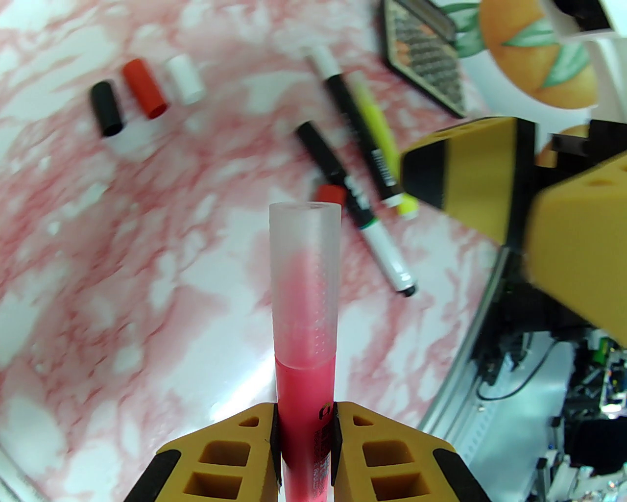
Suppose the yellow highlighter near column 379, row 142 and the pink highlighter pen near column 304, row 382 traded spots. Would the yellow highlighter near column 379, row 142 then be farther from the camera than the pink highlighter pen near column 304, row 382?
No
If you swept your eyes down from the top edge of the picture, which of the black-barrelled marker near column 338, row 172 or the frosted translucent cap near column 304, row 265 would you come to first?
The black-barrelled marker
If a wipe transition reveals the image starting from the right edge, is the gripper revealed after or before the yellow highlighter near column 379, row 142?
After
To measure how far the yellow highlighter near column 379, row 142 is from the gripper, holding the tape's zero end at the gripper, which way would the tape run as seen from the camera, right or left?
Right
